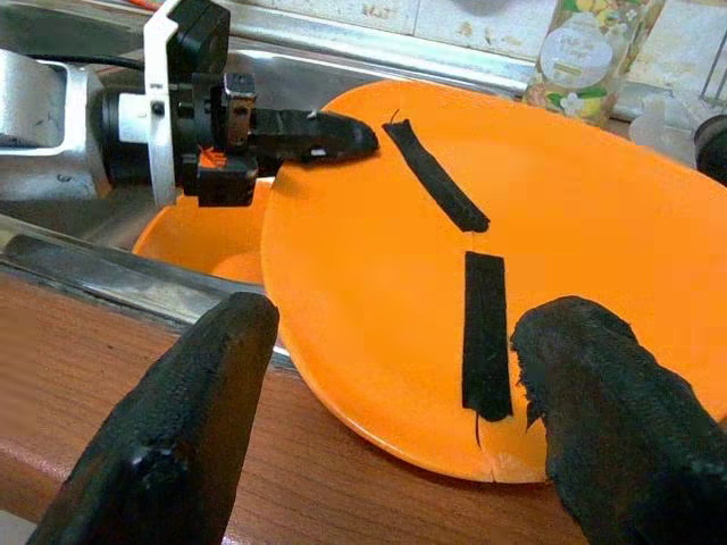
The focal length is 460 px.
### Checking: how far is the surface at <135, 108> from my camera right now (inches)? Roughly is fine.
~8 in

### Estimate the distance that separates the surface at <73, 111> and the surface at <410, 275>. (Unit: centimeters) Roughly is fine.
~17 cm

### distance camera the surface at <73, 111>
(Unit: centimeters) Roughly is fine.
~20 cm

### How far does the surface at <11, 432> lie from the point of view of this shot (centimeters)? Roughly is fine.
~15 cm

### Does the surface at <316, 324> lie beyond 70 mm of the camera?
Yes

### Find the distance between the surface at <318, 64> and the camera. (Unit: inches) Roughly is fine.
~20 in

